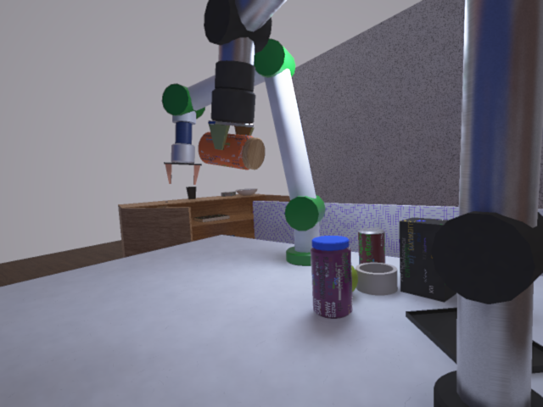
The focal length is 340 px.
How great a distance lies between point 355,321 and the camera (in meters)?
0.632

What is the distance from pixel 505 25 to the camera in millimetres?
295

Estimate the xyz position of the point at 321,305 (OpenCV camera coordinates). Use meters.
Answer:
(0.096, 0.195, 0.649)

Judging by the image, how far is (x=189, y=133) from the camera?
3.811 ft

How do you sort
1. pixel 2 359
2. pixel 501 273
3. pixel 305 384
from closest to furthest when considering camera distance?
pixel 501 273 < pixel 305 384 < pixel 2 359

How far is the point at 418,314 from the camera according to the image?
641 millimetres

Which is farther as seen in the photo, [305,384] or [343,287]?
[343,287]

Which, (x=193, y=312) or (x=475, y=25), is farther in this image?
(x=193, y=312)

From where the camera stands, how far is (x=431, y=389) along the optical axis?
1.423ft

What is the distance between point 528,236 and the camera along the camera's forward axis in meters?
0.294

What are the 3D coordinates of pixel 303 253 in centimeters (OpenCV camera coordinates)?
(9.4, 14.9, 100.8)

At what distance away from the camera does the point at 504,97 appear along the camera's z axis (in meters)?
0.301

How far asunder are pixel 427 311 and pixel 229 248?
0.781 metres

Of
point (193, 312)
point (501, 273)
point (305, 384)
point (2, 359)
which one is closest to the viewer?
point (501, 273)

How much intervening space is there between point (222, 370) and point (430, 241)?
0.479 m

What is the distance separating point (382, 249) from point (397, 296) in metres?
0.138

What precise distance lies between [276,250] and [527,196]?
0.947 metres

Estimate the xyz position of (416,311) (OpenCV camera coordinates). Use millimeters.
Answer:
(272, 203, 640)

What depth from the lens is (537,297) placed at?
699 millimetres

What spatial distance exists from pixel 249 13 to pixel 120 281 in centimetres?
75.8

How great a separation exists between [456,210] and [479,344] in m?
0.905

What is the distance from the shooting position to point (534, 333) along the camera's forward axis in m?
0.557

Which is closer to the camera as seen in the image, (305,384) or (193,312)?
(305,384)
